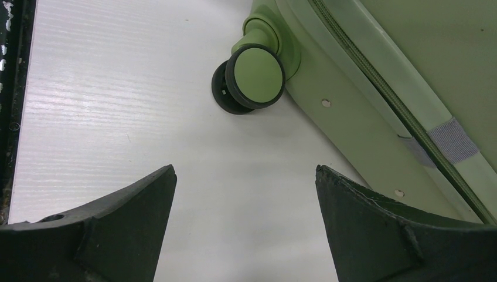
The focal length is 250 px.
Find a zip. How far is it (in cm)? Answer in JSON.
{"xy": [406, 117], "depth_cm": 17.5}
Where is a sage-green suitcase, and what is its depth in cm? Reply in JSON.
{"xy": [382, 64], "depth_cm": 16.0}
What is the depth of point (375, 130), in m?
0.208
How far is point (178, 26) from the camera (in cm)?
24.9
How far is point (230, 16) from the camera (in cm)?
27.7
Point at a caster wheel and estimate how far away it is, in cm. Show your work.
Position in the image: (249, 79)
Edges: (221, 107), (277, 57)
Span in the image = √((277 − 221)² + (107 − 57)²) = 75 px
Physical span ≈ 6.8 cm
Depth = focal length × physical span ÷ span in the image = 250 × 6.8 ÷ 75 = 22.7 cm
